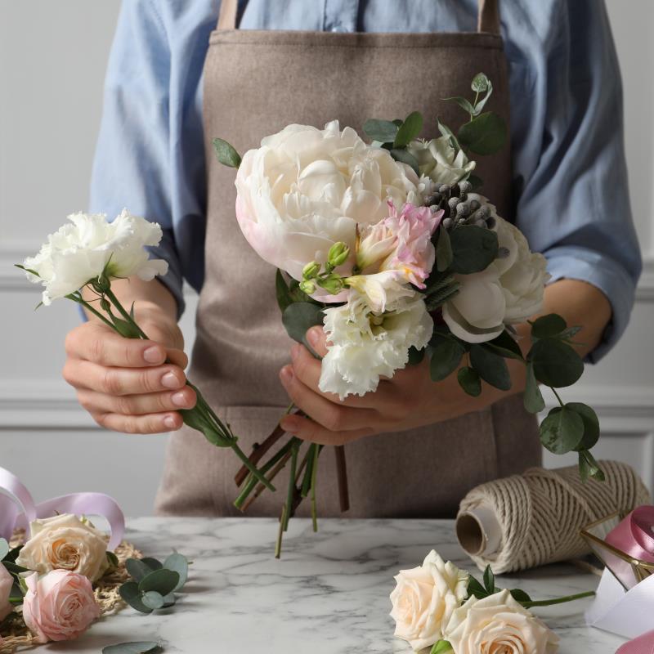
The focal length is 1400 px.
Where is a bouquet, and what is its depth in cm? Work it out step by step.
Pixel: (403, 269)
Opposite edges: (279, 135), (599, 478)
Span in the image = √((599 − 279)² + (478 − 135)²) = 469 px
Actual span ≈ 29.9 cm
Distance from the camera = focal length × actual span ÷ span in the image = 1400 × 29.9 ÷ 469 = 89.3 cm
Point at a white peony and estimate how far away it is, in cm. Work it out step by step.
Pixel: (315, 193)
Opposite edges: (237, 217), (409, 167)
Span in the image = √((409 − 237)² + (217 − 167)²) = 179 px
Actual span ≈ 11.3 cm
Distance from the camera = focal length × actual span ÷ span in the image = 1400 × 11.3 ÷ 179 = 88.4 cm
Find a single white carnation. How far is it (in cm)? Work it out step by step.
Pixel: (94, 253)
Opposite edges: (27, 273), (161, 235)
Span in the image = √((161 − 27)² + (273 − 235)²) = 139 px
Actual span ≈ 9.3 cm
Distance from the camera = focal length × actual span ÷ span in the image = 1400 × 9.3 ÷ 139 = 93.7 cm
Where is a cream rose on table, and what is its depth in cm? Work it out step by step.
Pixel: (65, 547)
Opposite edges: (26, 543), (106, 551)
Span in the image = √((106 − 26)² + (551 − 543)²) = 80 px
Actual span ≈ 5.7 cm
Distance from the camera = focal length × actual span ÷ span in the image = 1400 × 5.7 ÷ 80 = 99.8 cm
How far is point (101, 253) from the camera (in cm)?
92.6
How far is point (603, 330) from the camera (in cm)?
127.9
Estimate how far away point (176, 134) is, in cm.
129.6
